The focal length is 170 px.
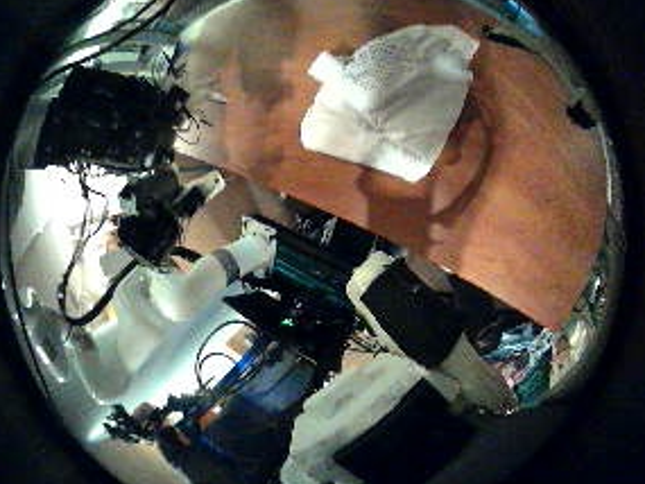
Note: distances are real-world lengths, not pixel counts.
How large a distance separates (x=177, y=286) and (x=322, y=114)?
426 mm

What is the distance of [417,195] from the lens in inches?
10.10

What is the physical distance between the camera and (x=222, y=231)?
1.67 m

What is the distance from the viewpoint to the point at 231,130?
34.5cm

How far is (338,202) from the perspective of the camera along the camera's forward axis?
1.036 ft

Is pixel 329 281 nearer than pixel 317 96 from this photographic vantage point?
No

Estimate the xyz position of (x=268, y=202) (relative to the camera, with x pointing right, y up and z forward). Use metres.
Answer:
(-0.424, 0.308, 1.271)

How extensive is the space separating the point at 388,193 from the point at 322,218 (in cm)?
27.7

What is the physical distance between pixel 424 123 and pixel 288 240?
0.40 meters

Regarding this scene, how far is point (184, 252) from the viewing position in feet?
1.20

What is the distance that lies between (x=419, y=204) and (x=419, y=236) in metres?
0.06

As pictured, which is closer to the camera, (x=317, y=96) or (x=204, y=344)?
(x=317, y=96)

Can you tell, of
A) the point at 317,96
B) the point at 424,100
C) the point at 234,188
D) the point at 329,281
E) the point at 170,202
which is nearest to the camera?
the point at 170,202

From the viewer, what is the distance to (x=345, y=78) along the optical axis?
0.670ft

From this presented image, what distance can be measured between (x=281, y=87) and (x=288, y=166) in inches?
6.91

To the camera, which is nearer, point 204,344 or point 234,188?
point 204,344

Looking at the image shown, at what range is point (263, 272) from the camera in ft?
1.74

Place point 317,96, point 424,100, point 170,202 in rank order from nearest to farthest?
point 170,202, point 424,100, point 317,96

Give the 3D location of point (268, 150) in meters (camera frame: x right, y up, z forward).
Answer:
(-0.117, 0.199, 0.330)

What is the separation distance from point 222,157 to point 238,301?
1.355 ft

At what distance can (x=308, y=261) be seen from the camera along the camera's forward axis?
0.46 meters

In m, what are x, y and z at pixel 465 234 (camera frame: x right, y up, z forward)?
(0.246, 0.010, 0.244)

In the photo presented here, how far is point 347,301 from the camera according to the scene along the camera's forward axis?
1.513 ft
